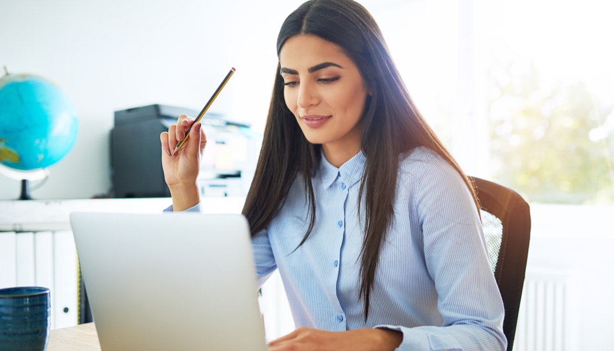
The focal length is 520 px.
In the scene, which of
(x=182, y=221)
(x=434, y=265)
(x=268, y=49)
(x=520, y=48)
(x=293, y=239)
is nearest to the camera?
(x=182, y=221)

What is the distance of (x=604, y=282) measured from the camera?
191 cm

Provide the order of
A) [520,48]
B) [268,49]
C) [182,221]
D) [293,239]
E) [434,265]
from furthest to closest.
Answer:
[268,49], [520,48], [293,239], [434,265], [182,221]

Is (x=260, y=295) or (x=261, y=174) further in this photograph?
(x=260, y=295)

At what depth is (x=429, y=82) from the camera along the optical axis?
2.51 m

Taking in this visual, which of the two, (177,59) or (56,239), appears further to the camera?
(177,59)

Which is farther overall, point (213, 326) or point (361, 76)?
point (361, 76)

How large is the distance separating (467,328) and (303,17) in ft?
2.21

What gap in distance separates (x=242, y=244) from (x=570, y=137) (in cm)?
201

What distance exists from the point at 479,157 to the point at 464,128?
0.15 metres

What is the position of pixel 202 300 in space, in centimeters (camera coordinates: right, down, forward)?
(-11, 13, 56)

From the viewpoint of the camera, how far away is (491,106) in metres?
2.37

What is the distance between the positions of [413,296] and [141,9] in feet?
6.05

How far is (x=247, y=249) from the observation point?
1.69 feet

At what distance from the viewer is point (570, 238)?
1.96 meters

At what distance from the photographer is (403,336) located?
0.74m

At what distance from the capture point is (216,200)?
207 cm

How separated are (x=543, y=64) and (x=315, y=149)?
1436 mm

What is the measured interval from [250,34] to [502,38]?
1300mm

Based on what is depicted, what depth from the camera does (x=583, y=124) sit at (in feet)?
6.94

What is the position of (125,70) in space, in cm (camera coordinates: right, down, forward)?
(-76, -44, 219)

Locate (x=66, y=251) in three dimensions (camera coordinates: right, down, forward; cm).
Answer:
(-73, 23, 158)

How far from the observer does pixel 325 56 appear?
104 centimetres
